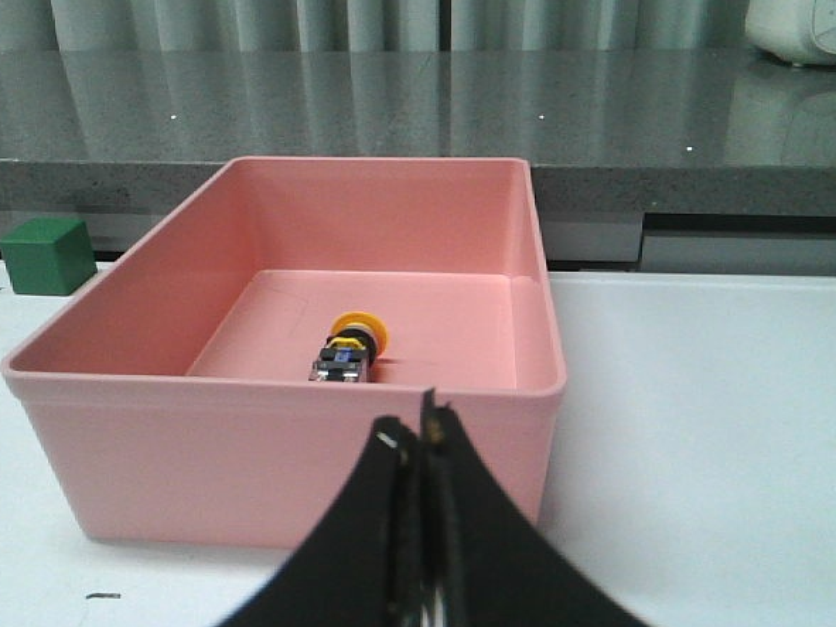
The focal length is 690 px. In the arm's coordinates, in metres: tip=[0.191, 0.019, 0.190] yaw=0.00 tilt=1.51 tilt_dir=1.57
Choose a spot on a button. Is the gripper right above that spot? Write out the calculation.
Button: pixel (350, 347)
Going straight down, the gripper lands: below the image
Error right in the image: about -0.043 m
Error up in the image: about 0.272 m
Image right, in the arm's axes = (cos(yaw), sin(yaw)) = (cos(0.00), sin(0.00)) = (1.000, 0.000)
Image up, in the arm's axes = (-sin(yaw), cos(yaw)) = (0.000, 1.000)
Move = error right * image right + error up * image up = -0.043 * (1.000, 0.000) + 0.272 * (0.000, 1.000) = (-0.043, 0.272) m
New position = tip + move = (0.191, 0.019) + (-0.043, 0.272) = (0.148, 0.291) m
Length of the move = sqrt((-0.043)^2 + 0.272^2) = 0.275 m
Lined up (within 0.02 m)? 0.275 >= 0.02, so no
